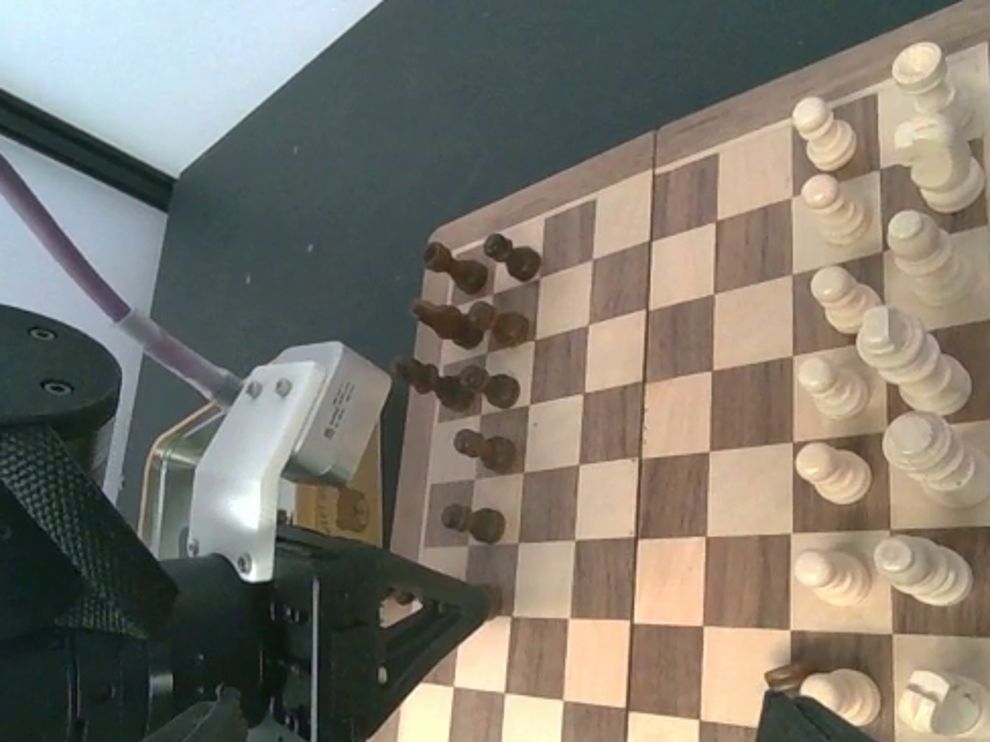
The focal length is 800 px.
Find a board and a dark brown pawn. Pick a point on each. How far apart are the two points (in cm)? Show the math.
Board: at (590, 722), depth: about 28.8 cm
Dark brown pawn: at (468, 275), depth: about 38.6 cm
Difference in the image plane: about 19.1 cm
Depth difference = 38.6 - 28.8 = 9.8 cm
Distance = sqrt(difference in the image plane^2 + depth difference^2) = sqrt(19.1^2 + 9.8^2) = 21.5 cm
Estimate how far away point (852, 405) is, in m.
0.25
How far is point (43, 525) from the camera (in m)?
0.17
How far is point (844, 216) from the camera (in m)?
0.26
